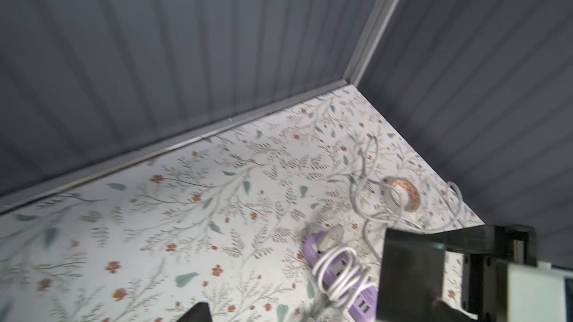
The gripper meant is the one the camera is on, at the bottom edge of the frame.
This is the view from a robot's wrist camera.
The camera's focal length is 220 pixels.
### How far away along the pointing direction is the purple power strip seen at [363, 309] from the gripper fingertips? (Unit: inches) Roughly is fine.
7

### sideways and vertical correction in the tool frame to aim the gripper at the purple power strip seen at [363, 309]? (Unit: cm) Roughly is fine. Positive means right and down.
7, 23

